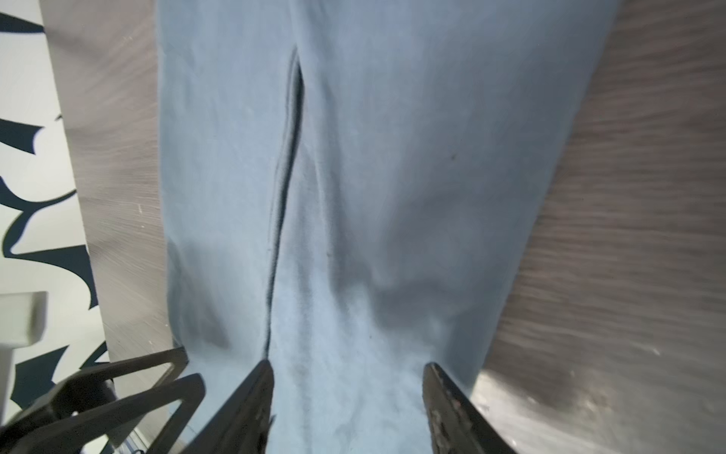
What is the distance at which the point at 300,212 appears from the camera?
12.6 cm

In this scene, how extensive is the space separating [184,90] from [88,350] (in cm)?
60.1

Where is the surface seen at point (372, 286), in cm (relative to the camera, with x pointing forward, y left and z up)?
(11.1, -1.0, -2.3)

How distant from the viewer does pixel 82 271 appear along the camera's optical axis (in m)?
0.476

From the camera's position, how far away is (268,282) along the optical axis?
0.476 ft

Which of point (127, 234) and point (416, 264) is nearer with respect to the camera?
point (416, 264)

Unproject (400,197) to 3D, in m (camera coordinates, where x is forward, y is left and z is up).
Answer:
(0.097, -0.019, 0.011)

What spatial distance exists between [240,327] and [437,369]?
13.4cm

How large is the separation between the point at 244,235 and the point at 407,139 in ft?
0.350

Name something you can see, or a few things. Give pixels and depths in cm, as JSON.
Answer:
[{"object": "table", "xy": [636, 205], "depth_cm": 6.9}]

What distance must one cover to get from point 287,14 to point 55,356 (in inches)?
27.12

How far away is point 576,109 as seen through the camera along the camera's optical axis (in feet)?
0.236

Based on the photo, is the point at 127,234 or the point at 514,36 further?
the point at 127,234

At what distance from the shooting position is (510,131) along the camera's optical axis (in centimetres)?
8.0

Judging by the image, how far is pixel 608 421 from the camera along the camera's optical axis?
79 millimetres

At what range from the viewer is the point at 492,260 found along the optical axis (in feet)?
0.286

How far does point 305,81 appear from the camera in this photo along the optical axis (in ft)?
0.368

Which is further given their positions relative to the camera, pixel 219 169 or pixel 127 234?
pixel 127 234
